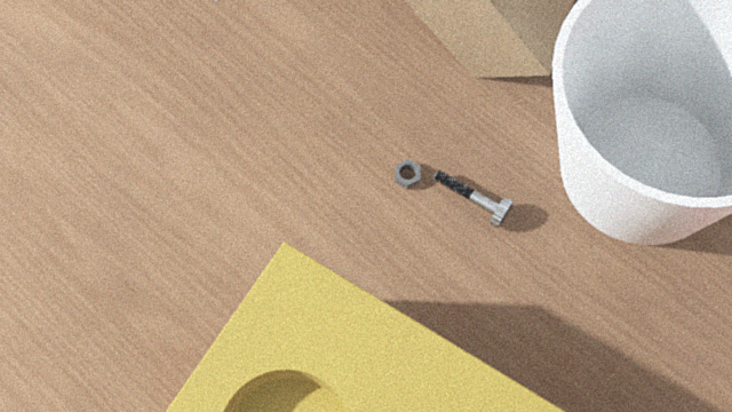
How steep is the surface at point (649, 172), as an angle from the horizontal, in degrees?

0

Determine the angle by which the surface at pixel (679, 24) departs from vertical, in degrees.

11

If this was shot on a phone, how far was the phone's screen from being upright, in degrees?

69

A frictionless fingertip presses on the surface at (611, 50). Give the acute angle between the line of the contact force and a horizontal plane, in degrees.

11

